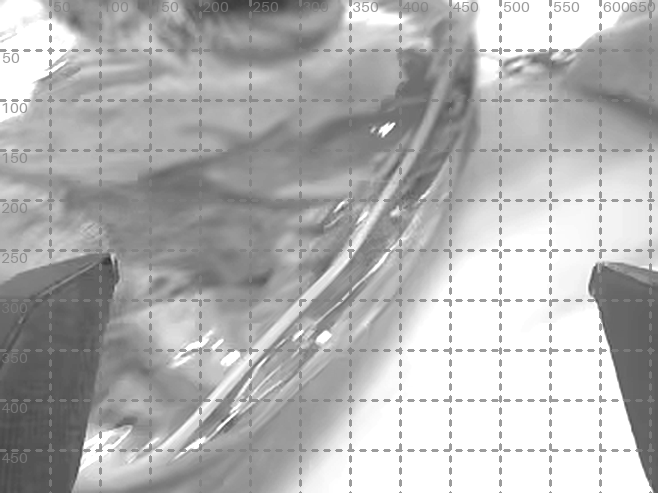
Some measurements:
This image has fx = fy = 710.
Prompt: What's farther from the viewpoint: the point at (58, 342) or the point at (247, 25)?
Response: The point at (247, 25).

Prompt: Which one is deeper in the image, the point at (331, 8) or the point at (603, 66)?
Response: The point at (603, 66).

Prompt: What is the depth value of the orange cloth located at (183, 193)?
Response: 0.250 meters.

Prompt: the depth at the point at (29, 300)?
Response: 0.074 meters.

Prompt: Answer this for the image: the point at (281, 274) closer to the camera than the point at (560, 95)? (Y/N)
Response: Y.

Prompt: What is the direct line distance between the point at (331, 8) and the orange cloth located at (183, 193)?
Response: 0.082 meters.

